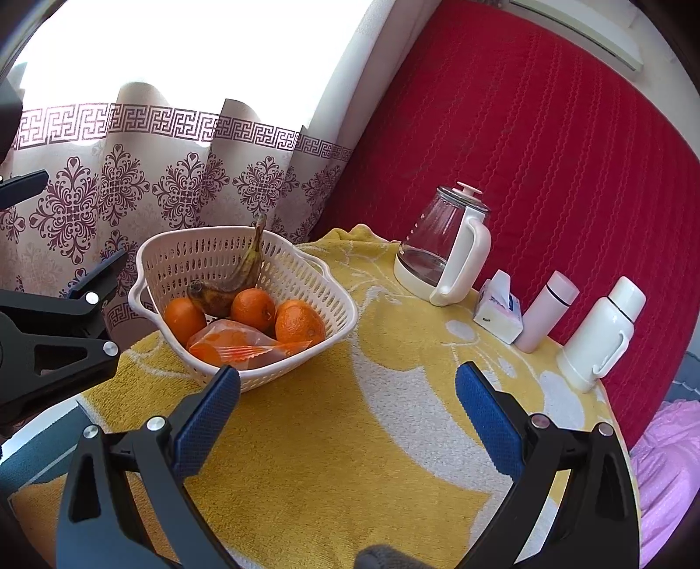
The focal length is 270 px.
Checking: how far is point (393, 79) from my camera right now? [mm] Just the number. 810
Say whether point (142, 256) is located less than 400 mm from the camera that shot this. Yes.
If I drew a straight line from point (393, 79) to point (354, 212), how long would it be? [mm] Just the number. 581
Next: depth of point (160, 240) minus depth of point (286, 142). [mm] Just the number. -340
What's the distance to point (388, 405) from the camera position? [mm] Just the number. 238
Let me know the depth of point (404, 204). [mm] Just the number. 867
